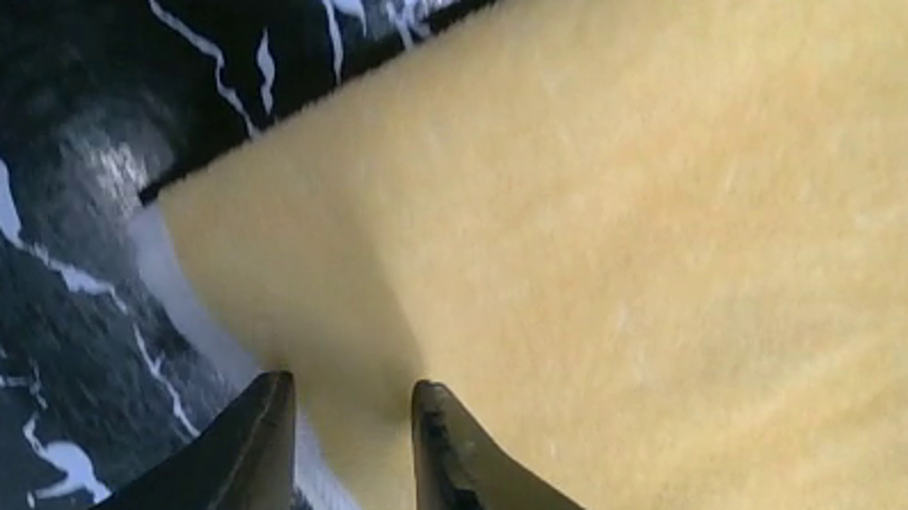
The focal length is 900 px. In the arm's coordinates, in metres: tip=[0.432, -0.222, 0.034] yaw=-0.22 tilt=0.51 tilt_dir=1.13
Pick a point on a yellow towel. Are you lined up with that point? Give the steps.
Yellow towel: at (723, 211)
Going straight down, the gripper lands at: (344, 365)
Gap right in the picture ~ 0.065 m
Gap up in the picture ~ 0.029 m
Picture right, in the arm's axes = (cos(yaw), sin(yaw)) = (cos(-0.22), sin(-0.22)) = (0.976, -0.218)
Picture up, in the arm's axes = (-sin(yaw), cos(yaw)) = (0.218, 0.976)
Move = gap right * picture right + gap up * picture up = 0.065 * (0.976, -0.218) + 0.029 * (0.218, 0.976) = (0.070, 0.014) m
Target = tip + move = (0.432, -0.222) + (0.070, 0.014) = (0.502, -0.208) m
Distance to move = sqrt(0.070**2 + 0.014**2) = 0.071 m
Lined up (within 0.02 m)? 0.071 >= 0.02, so no
